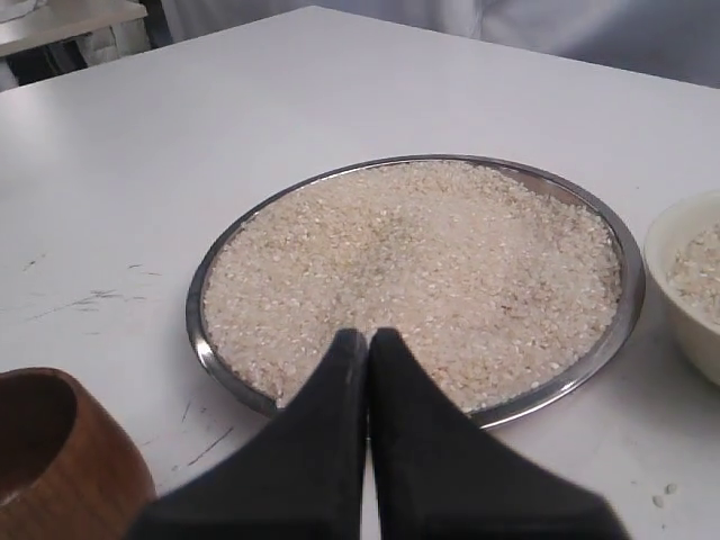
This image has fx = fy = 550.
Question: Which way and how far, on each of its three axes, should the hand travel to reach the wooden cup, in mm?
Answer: Approximately 88 millimeters left, 54 millimeters down and 36 millimeters forward.

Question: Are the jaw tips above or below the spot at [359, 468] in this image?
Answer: In the image, the jaw tips are above the spot at [359, 468].

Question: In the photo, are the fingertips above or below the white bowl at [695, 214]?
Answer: In the photo, the fingertips are below the white bowl at [695, 214].

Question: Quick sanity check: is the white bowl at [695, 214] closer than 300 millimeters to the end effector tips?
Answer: yes

